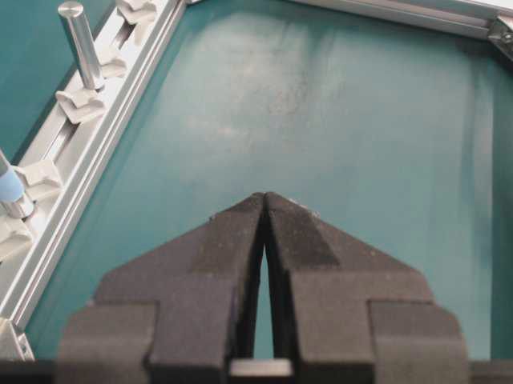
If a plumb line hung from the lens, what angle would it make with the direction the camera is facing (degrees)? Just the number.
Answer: 31
